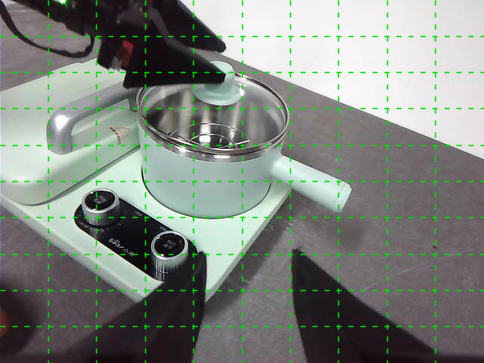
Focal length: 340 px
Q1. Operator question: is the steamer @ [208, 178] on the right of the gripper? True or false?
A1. false

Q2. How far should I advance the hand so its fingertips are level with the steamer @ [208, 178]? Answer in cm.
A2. 19.8 cm

